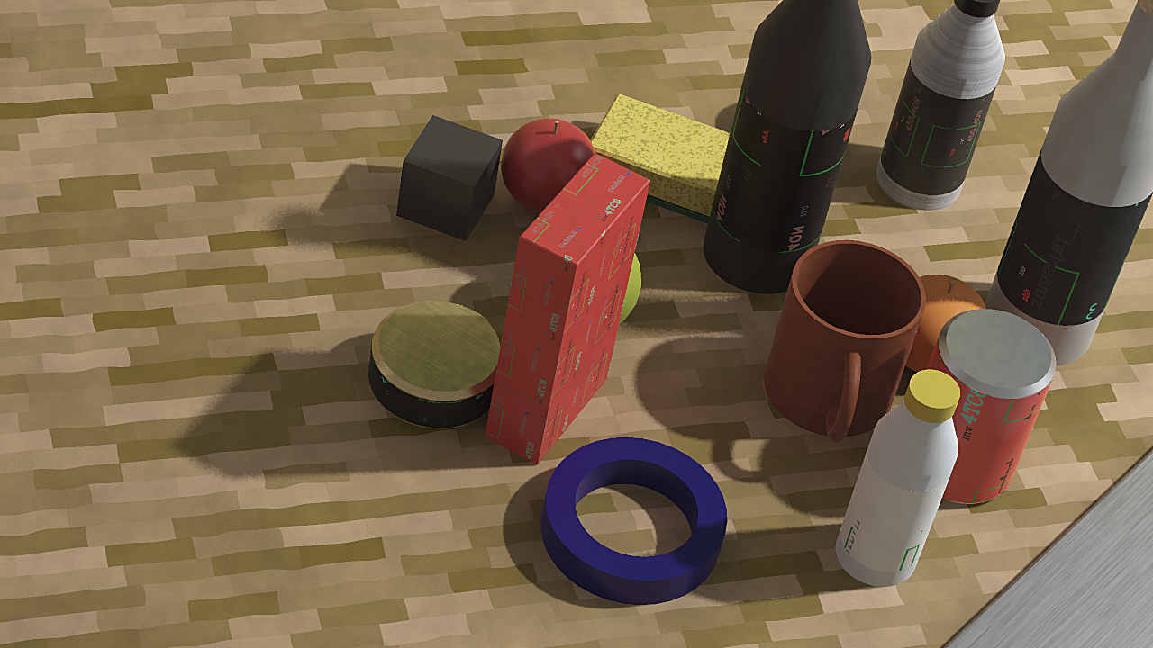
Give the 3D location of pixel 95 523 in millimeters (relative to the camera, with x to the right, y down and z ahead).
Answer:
(-286, 119, 1539)

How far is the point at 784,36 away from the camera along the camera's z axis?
1.611 meters

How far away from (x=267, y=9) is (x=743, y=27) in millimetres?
354

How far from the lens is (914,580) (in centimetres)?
159.5

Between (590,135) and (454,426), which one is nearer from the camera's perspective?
(454,426)

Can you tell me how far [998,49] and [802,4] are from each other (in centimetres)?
20.5

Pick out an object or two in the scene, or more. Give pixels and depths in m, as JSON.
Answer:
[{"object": "mug", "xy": [834, 361], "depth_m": 1.619}, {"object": "bottle", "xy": [901, 483], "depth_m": 1.519}]

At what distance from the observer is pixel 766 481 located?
1.634 metres

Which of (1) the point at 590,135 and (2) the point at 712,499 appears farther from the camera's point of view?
(1) the point at 590,135

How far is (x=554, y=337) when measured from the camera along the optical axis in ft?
5.035

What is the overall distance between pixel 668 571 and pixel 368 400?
230 millimetres

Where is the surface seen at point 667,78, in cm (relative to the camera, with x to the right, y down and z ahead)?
(6.6, -17.9, 188.7)

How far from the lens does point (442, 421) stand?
1.616 metres

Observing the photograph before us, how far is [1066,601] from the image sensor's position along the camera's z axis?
1585 millimetres

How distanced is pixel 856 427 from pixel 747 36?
392 millimetres

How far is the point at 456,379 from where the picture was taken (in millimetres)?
1610

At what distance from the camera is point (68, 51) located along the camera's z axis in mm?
1818

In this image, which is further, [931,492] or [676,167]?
[676,167]
